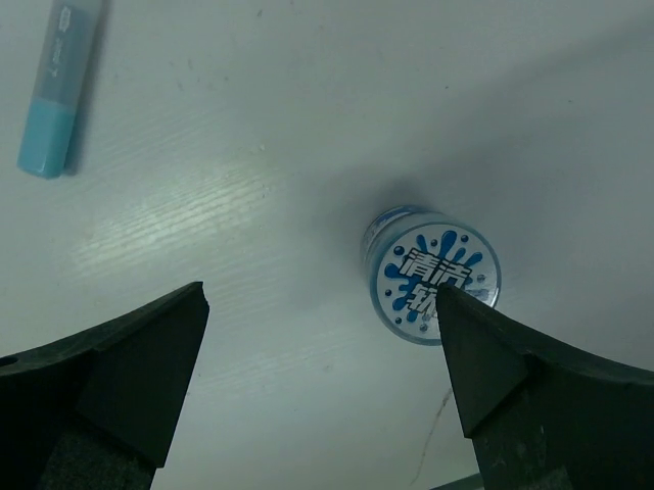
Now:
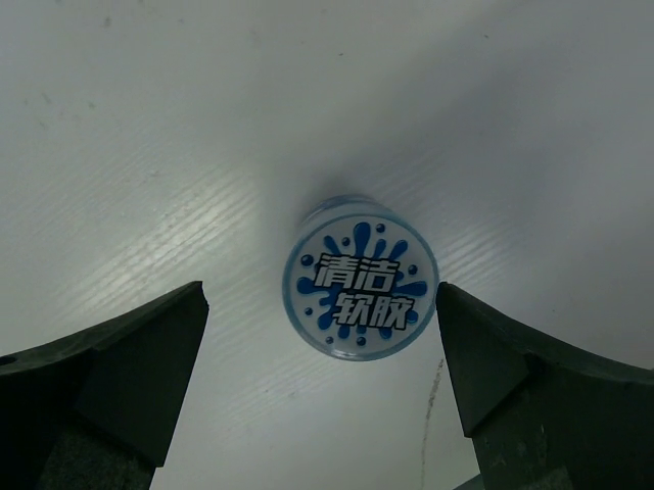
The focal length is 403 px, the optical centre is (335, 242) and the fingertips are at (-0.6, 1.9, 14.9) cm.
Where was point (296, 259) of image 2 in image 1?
[390, 248]
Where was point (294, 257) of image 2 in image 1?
[389, 246]
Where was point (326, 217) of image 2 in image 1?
[420, 220]
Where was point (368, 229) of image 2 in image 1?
[454, 237]
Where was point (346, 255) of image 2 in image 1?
[431, 254]
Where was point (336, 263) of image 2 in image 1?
[421, 259]
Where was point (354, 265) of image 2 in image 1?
[435, 264]
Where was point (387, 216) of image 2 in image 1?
[472, 230]
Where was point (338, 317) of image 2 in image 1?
[410, 303]
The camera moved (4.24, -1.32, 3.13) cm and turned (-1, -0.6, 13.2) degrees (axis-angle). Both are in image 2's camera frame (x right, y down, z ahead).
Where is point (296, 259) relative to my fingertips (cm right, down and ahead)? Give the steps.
Match in image 1: (390, 248)
Lens distortion: small
With the camera's turn undone = (390, 248) rotated by (1, 0.6, -13.2) degrees = (393, 228)
Disparity in x = 393 - 296 = 97 px
Pixels from centre = 393 - 335 = 58 px
Depth = (focal length * move right - pixels from centre * move ahead) / disparity = (403 * 4.24 - 58 * 3.13) / 97 = (1708.72 - 181.54) / 97 = 1527.18 / 97 = 15.7 cm
Right of the camera = (x - centre x) * depth / focal length = (296 - 335) * 15.7 / 403 = -1.5 cm
Down from the camera = (y - centre y) * depth / focal length = (259 - 242) * 15.7 / 403 = 0.7 cm
Offset = (right, down, depth) - fingertips = (-1.5, 0.7, 15.7) - (-0.6, 1.9, 14.9) = (-0.9, -1.2, 0.8) cm
Between the fingers? maybe
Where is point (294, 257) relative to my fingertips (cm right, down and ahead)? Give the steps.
Match in image 1: (389, 246)
Lens distortion: small
With the camera's turn undone = (389, 246) rotated by (1, 0.6, -13.2) degrees = (392, 226)
Disparity in x = 392 - 294 = 98 px
Pixels from centre = 392 - 335 = 57 px
Depth = (focal length * move right - pixels from centre * move ahead) / disparity = (403 * 4.24 - 57 * 3.13) / 98 = (1708.72 - 178.41) / 98 = 1530.31 / 98 = 15.6 cm
Right of the camera = (x - centre x) * depth / focal length = (294 - 335) * 15.6 / 403 = -1.6 cm
Down from the camera = (y - centre y) * depth / focal length = (257 - 242) * 15.6 / 403 = 0.6 cm
Offset = (right, down, depth) - fingertips = (-1.6, 0.6, 15.6) - (-0.6, 1.9, 14.9) = (-1.0, -1.3, 0.7) cm
Between the fingers? maybe
